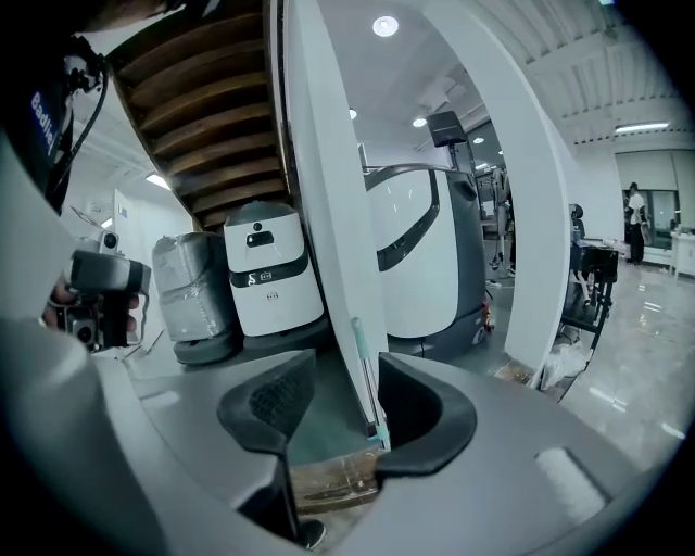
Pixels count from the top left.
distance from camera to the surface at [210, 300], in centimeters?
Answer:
Around 104.7 cm.
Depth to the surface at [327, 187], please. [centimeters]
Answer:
Close to 33.8 cm.
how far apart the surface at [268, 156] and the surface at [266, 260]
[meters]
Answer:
That's roughly 1.247 m.
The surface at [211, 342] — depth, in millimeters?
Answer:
Roughly 1010 mm from the viewpoint.
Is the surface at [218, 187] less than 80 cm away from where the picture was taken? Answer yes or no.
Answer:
No
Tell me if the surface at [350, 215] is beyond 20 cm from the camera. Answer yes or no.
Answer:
Yes
